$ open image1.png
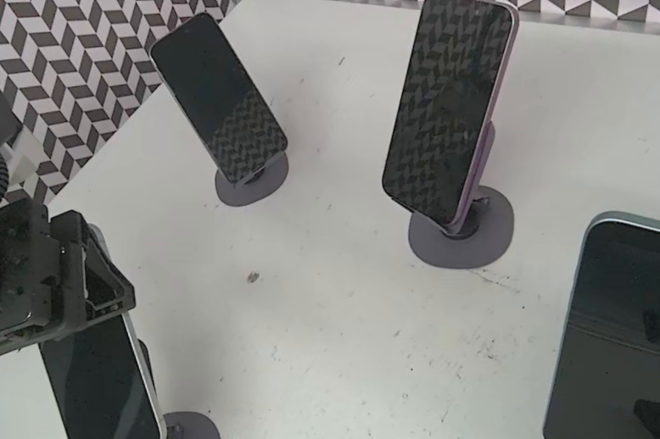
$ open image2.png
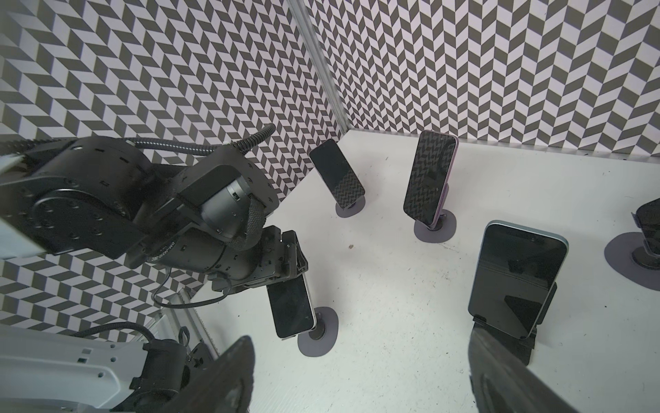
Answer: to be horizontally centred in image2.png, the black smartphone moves left.
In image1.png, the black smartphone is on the left.
